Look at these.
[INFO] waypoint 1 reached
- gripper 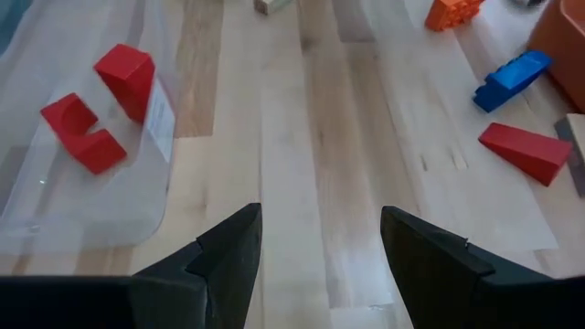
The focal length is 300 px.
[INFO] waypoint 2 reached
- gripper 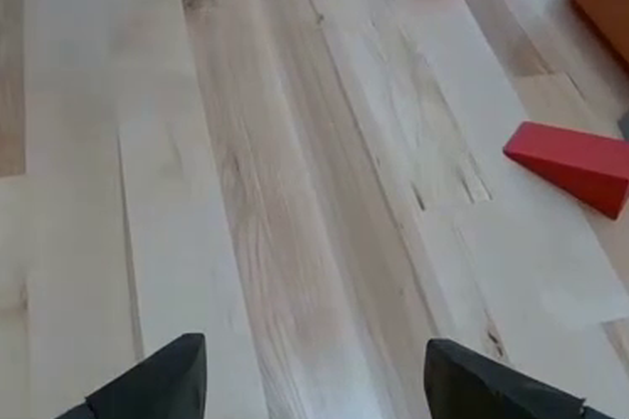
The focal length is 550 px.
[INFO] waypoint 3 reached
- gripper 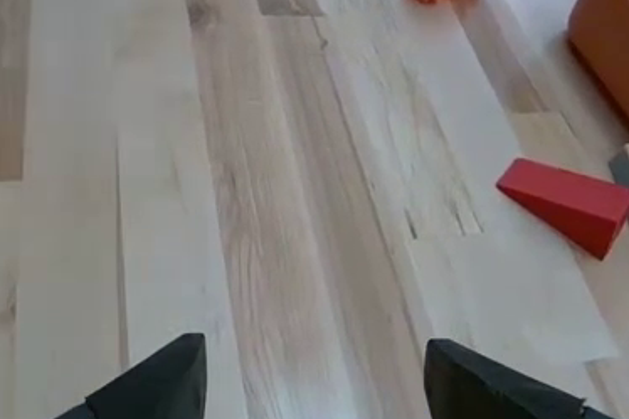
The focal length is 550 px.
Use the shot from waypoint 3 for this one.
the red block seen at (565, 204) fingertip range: 0.218 m
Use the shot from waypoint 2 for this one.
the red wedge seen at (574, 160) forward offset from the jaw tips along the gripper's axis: 0.174 m
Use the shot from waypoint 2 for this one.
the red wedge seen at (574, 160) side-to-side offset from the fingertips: 0.139 m right
